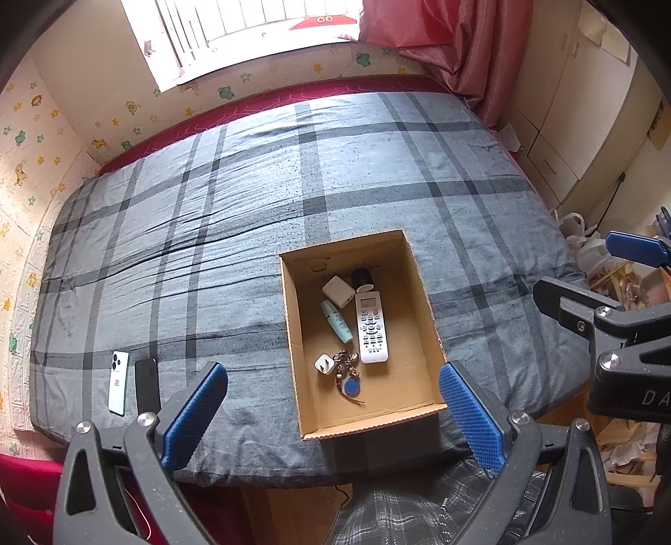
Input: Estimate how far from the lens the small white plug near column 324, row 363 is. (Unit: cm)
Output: Approximately 42.5cm.
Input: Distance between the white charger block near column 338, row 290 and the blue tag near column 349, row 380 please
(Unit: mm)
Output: Approximately 165mm.
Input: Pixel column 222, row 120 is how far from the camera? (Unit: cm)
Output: Approximately 89.8cm.
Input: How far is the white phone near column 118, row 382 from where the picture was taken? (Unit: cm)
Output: Approximately 45.6cm.
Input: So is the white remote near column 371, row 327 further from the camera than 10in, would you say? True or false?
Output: True.
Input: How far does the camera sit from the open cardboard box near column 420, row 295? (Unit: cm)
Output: Approximately 39.7cm.
